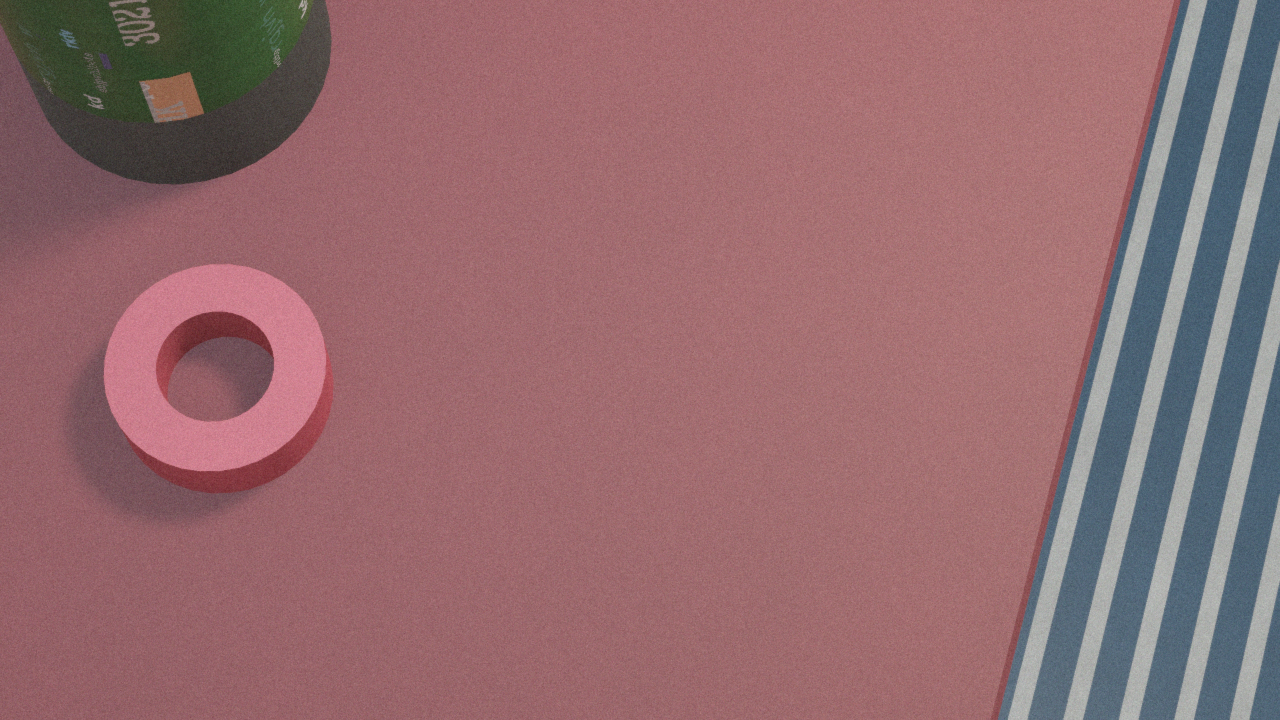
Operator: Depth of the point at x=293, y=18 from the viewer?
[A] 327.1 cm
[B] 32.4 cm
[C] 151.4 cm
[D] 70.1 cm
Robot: [D] 70.1 cm
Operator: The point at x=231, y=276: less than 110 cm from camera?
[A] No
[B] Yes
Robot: [B] Yes
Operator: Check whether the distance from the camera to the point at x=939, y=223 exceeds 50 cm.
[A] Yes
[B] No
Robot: [A] Yes
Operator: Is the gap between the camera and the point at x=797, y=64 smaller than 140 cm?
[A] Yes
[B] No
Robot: [A] Yes
